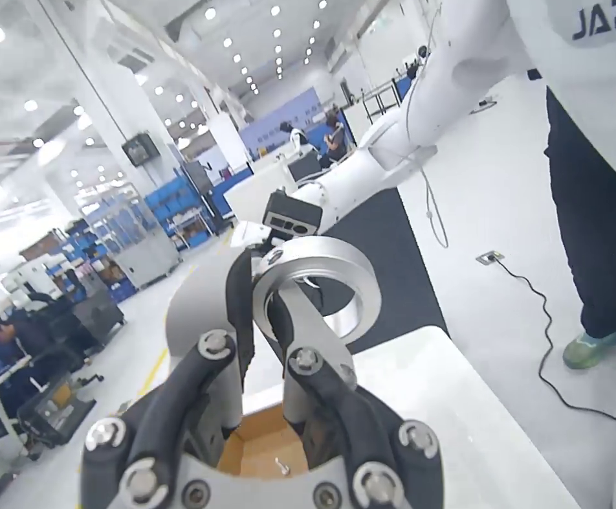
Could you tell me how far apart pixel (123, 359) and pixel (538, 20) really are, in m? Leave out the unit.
3.96
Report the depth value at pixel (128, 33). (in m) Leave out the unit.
4.98
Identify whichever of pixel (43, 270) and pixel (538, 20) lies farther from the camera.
pixel (43, 270)
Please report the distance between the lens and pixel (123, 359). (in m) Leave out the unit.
3.18
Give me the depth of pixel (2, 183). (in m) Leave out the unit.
5.68
